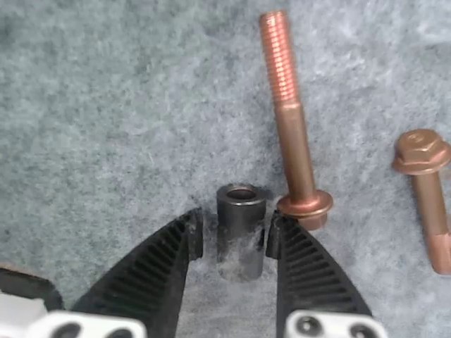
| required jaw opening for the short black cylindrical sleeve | 0.017 m |
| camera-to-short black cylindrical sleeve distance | 0.112 m |
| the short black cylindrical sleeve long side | 0.037 m |
